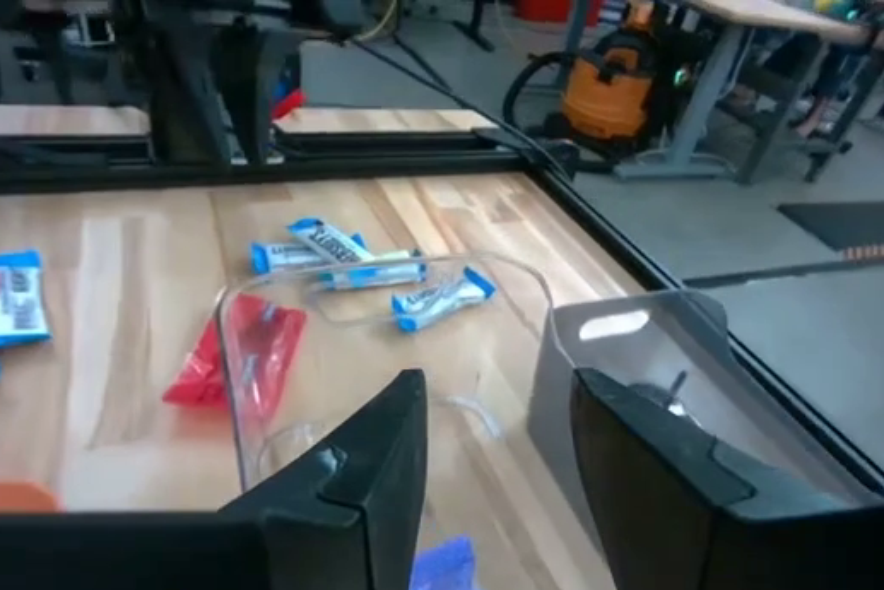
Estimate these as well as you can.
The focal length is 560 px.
If a scanner moves across this frame left to right, which of the purple candy packet near <447, 561> or the red candy packet near <267, 325> gets scanned earlier?
A) the red candy packet
B) the purple candy packet
Answer: A
With the photo rotated by one half turn, is the red candy packet near <267, 325> to the right or left of the purple candy packet near <447, 561>?
A) right
B) left
Answer: A
